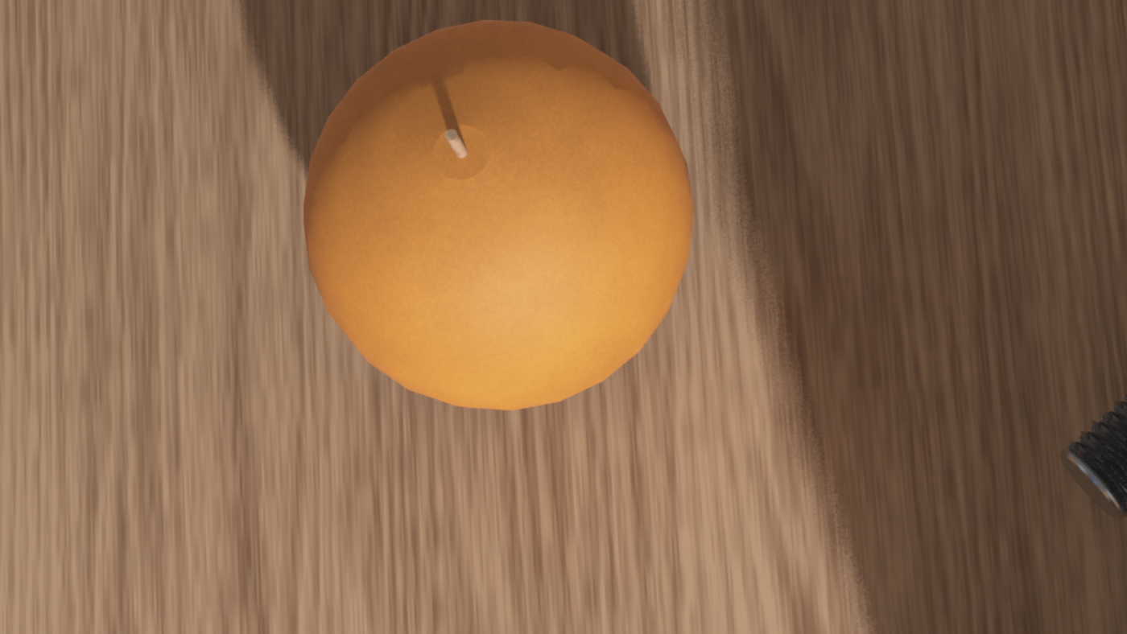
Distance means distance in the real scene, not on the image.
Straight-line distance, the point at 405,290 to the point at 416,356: 0.7 in.
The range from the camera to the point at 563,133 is 30.3 in.
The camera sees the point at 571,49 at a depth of 31.0 in.
